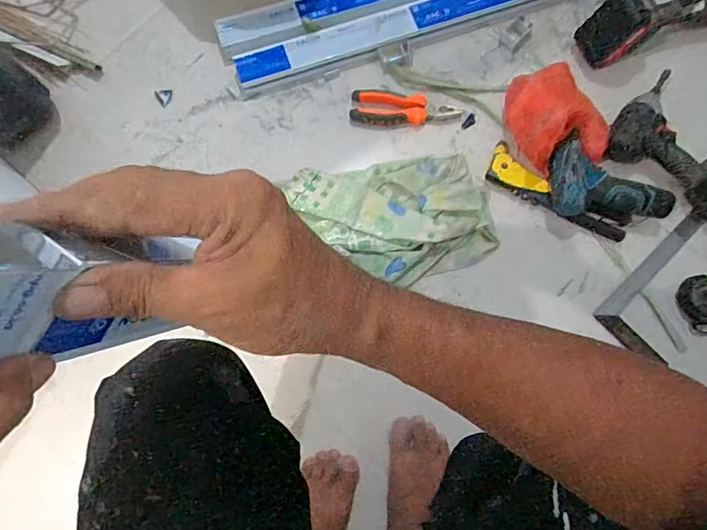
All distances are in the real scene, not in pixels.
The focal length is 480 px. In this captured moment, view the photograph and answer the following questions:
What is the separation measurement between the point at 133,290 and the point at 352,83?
0.761 meters

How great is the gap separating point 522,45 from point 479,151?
0.229 m

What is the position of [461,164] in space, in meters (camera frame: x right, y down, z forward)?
(0.186, -0.173, 0.823)

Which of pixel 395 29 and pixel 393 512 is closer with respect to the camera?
pixel 393 512

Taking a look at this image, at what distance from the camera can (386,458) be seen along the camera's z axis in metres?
0.719

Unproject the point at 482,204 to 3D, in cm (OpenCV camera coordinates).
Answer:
(21.5, -10.0, 79.5)

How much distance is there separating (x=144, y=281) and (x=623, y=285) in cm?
77.4

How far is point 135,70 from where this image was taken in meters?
0.886

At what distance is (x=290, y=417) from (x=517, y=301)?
41.0cm

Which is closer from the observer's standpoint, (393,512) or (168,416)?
(168,416)

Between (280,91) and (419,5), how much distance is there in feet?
0.977

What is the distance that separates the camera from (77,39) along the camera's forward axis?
35.44 inches

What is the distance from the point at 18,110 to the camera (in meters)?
0.779

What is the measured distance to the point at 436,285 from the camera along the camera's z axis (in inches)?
30.69

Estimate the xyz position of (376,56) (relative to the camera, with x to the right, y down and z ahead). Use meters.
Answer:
(0.043, -0.383, 0.879)

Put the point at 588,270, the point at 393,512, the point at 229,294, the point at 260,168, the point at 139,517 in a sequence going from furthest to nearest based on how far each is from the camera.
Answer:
the point at 260,168 > the point at 588,270 > the point at 393,512 > the point at 139,517 > the point at 229,294

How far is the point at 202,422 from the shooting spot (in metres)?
0.424

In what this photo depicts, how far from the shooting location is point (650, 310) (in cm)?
76.0

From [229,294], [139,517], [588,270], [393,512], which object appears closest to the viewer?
[229,294]

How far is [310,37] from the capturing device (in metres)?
0.869

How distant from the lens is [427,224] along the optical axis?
77.5 cm

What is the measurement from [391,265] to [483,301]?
0.530ft

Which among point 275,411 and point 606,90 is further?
point 606,90
